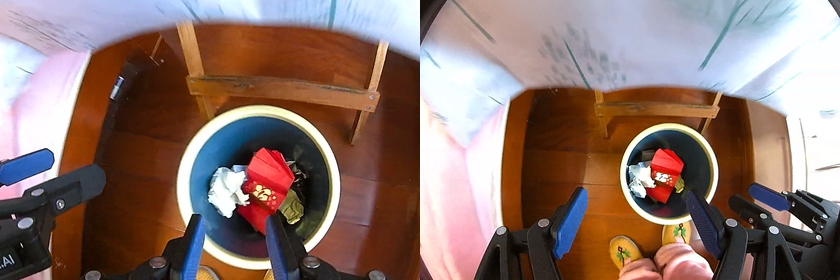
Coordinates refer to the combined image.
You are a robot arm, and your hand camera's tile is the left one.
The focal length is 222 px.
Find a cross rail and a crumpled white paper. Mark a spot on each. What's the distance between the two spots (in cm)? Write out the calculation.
Cross rail: at (281, 87), depth ≈ 42.3 cm
Crumpled white paper: at (225, 191), depth ≈ 40.4 cm
Offset in the image plane ≈ 23.2 cm
Depth offset = 42.3 - 40.4 = 1.9 cm
Total distance = √(offset in the image plane² + depth offset²) = √(23.2² + 1.9²) = 23.3 cm
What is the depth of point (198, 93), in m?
0.50
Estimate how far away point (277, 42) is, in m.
0.63
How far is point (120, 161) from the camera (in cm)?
68.8
